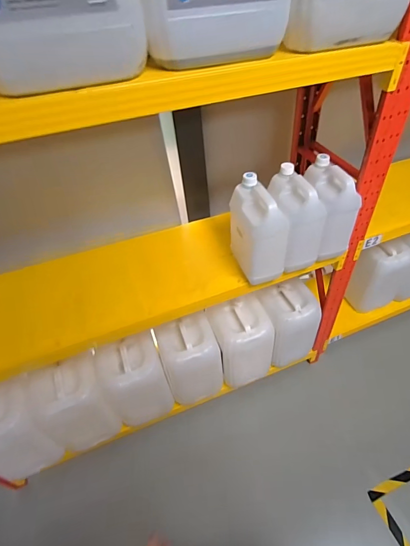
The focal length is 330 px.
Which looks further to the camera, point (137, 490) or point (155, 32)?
point (137, 490)

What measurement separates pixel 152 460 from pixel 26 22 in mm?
1805

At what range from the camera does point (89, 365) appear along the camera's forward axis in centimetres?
121.7

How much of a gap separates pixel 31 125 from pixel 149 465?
162.5 cm

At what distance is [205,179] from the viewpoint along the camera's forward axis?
1.30 metres

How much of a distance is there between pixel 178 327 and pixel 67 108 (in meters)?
0.86

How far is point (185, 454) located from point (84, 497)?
0.53 metres

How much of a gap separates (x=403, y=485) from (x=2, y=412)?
156.7 cm

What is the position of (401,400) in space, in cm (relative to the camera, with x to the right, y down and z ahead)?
(129.6, 84.3, 202.0)

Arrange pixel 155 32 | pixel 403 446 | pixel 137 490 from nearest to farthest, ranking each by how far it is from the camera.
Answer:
pixel 155 32
pixel 137 490
pixel 403 446

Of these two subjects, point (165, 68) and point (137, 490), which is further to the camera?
point (137, 490)

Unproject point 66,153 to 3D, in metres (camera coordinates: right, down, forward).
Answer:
(-0.512, -0.446, 1.300)

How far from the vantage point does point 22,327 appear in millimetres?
1033

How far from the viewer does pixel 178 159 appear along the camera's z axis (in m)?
1.20

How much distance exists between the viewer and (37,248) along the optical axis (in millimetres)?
1404

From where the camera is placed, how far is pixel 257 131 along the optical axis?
1306 millimetres

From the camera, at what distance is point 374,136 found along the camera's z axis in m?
0.86

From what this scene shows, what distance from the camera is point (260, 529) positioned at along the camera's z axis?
131.6cm

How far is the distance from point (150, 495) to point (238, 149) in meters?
1.76

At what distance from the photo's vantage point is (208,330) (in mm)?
1285

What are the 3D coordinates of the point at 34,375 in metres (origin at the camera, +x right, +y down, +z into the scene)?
(-0.591, 0.364, 1.187)

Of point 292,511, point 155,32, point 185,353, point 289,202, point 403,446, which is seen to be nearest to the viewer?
point 155,32

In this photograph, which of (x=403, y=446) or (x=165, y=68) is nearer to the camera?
(x=165, y=68)
